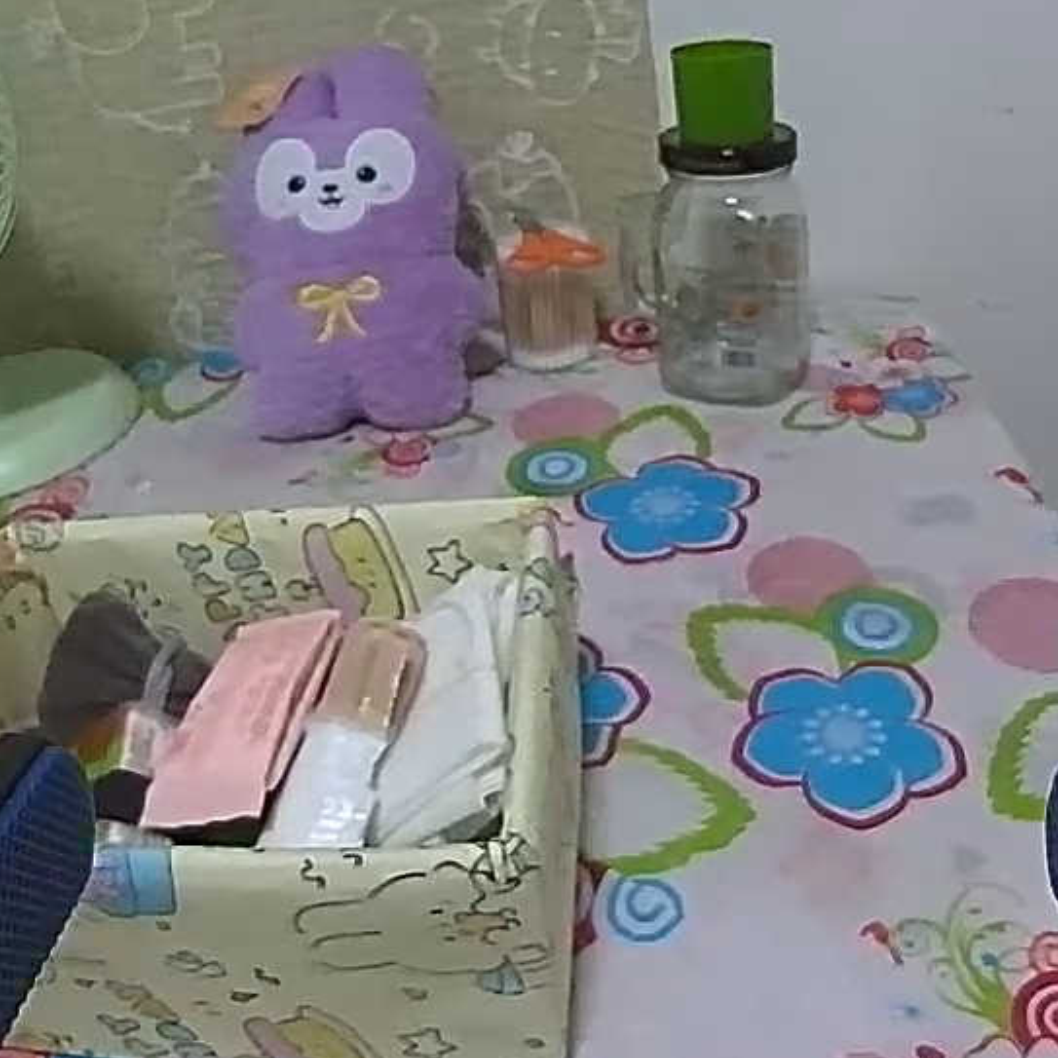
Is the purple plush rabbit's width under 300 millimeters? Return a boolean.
True
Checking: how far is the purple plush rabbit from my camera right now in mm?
About 617 millimeters.
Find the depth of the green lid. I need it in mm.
About 566 millimeters.
